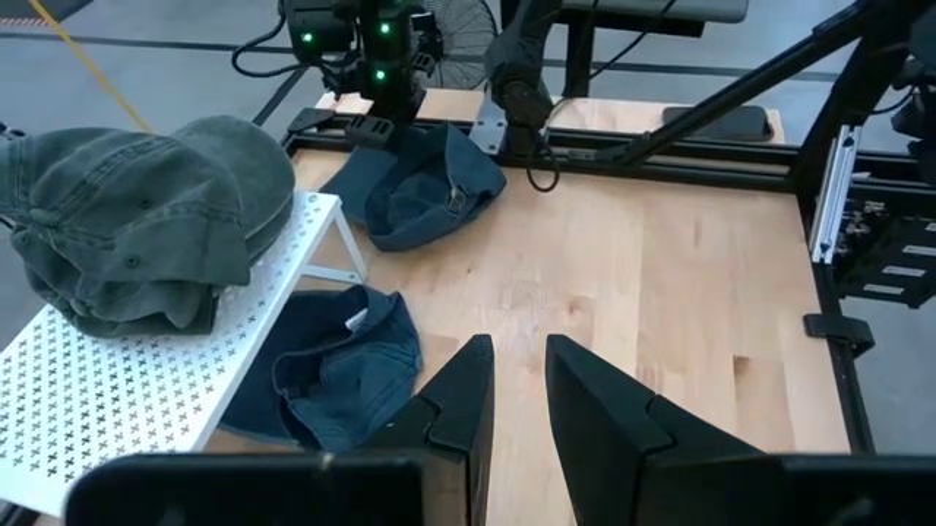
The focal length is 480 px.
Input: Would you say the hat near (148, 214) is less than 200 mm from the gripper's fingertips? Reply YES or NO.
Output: NO
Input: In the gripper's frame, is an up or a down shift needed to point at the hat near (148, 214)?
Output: down
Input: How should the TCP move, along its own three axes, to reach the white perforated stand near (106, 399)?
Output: left by 293 mm, down by 164 mm and forward by 208 mm
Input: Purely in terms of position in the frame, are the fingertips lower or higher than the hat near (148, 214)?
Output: lower
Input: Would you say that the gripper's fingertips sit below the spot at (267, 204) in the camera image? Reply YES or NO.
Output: YES
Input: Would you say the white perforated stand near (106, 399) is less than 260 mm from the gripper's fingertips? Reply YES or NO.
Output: NO
